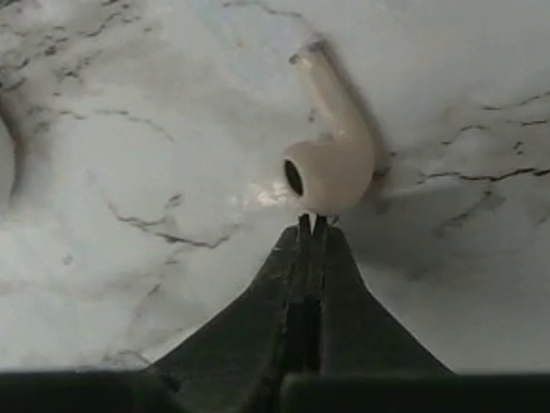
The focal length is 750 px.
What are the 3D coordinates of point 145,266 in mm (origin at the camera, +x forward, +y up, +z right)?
(181, -14, -30)

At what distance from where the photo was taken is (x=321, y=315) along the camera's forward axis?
100 millimetres

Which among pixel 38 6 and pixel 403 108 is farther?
pixel 38 6

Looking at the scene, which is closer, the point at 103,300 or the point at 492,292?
the point at 492,292

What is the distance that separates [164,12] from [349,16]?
0.040 meters

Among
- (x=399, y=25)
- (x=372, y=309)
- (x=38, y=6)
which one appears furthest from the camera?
(x=38, y=6)

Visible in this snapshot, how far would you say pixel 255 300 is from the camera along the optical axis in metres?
0.107

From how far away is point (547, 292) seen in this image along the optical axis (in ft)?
0.454

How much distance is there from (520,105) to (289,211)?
0.053m

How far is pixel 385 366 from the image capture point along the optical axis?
81 millimetres

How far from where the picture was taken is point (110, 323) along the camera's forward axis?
0.634 ft

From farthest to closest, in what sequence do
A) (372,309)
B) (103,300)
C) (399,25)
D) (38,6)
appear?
1. (103,300)
2. (38,6)
3. (399,25)
4. (372,309)

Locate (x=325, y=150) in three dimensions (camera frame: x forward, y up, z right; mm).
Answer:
(137, 10, 9)

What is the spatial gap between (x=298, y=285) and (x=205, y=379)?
3.5cm

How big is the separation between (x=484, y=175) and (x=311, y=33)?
0.136 ft

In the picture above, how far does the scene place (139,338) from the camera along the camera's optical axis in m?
0.191

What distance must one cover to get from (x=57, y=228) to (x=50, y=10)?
0.177 feet

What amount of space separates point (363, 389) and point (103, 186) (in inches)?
5.85

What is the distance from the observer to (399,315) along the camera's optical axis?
6.10 inches

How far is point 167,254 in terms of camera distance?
0.176 metres

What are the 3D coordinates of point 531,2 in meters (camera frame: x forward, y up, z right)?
(0.118, 0.034, 0.043)

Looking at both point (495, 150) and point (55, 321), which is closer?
point (495, 150)

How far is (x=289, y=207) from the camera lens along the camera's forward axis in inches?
6.14
